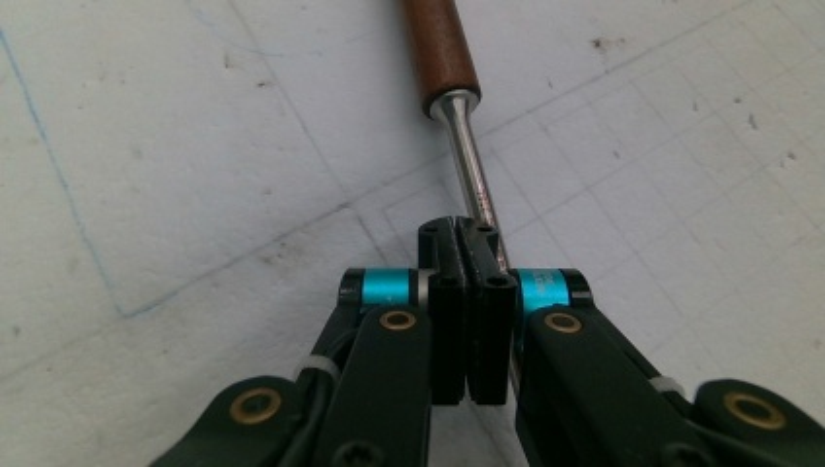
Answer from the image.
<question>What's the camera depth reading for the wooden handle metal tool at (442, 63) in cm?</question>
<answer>The wooden handle metal tool at (442, 63) is at a depth of 12.3 cm.</answer>
